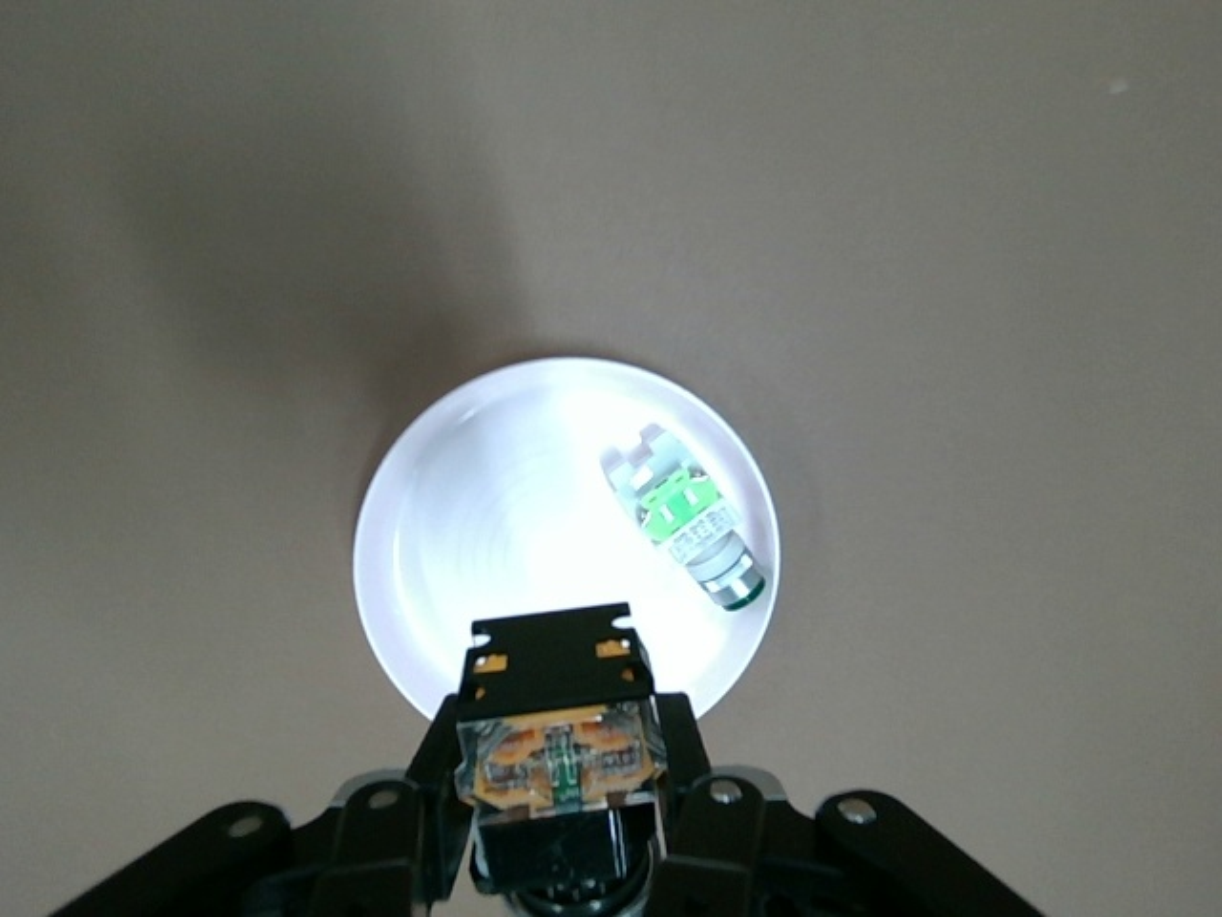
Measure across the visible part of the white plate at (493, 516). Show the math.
True size ≈ 18.2 cm
Edge pixels: (355, 538), (777, 535)
Apparent size = √((777 - 355)² + (538 - 535)²) = 422 px
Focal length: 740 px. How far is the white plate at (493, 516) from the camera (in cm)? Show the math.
Depth = focal length × true size / apparent size = 740 × 18.2 / 422 = 31.9 cm
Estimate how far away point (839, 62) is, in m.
0.307
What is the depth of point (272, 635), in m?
0.330
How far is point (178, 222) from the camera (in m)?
0.293
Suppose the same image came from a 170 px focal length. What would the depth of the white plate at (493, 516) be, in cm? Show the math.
Depth = focal length × true size / apparent size = 170 × 18.2 / 422 = 7.3 cm
